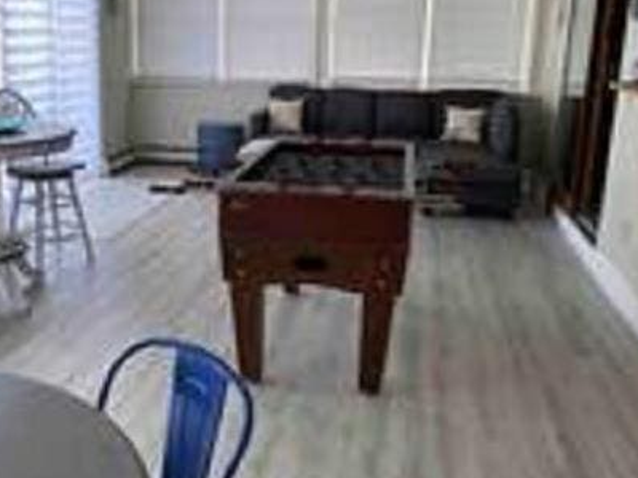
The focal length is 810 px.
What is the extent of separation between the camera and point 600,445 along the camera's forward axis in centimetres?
314

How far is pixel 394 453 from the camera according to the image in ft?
9.83

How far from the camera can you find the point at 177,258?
208 inches

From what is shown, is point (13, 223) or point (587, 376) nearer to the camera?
point (587, 376)

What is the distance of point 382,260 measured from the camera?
10.6 ft

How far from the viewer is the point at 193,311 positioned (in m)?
4.34

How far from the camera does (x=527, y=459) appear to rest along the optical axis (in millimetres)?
3006

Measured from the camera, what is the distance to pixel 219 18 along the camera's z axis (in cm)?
828

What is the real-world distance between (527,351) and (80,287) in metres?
2.48

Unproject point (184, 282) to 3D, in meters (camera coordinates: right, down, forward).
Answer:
(-0.80, 0.26, 4.80)

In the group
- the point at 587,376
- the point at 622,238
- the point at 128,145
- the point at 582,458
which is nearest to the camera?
the point at 582,458

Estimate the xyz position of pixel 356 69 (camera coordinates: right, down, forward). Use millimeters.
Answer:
(378, -1729, 8227)

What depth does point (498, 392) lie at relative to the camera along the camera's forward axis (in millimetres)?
3542

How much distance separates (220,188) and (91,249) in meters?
2.40

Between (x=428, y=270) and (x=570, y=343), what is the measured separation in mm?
1307

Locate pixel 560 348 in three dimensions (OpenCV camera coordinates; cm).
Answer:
(118, 53, 408)

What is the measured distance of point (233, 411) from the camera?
10.4 ft

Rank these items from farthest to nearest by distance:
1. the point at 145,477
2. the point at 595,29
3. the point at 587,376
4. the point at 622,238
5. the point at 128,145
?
1. the point at 128,145
2. the point at 595,29
3. the point at 622,238
4. the point at 587,376
5. the point at 145,477

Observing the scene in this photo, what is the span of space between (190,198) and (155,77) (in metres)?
2.05

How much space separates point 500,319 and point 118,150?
16.9 ft

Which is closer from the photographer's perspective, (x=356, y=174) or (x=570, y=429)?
(x=570, y=429)

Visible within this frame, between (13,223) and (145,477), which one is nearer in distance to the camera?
(145,477)

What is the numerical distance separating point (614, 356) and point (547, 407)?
0.76 meters
